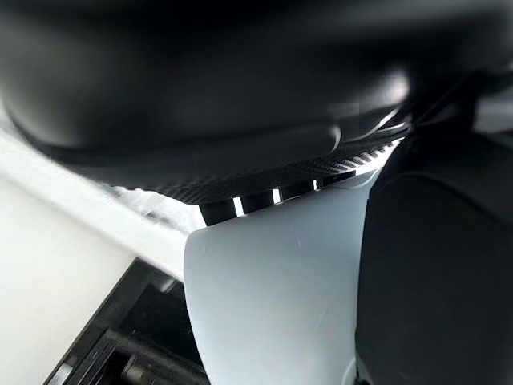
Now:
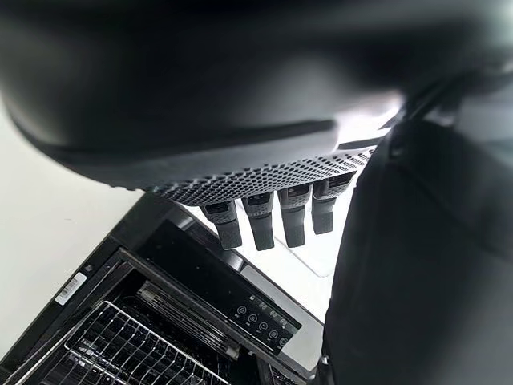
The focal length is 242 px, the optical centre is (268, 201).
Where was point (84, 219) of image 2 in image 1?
[58, 302]
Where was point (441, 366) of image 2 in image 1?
out of view
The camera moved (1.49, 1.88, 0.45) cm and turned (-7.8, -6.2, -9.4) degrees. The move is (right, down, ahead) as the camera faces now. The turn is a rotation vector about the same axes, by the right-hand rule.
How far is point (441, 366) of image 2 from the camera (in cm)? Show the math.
Same point in image 1: out of view, so can't triangulate
Depth by eye ≈ 6.0 cm
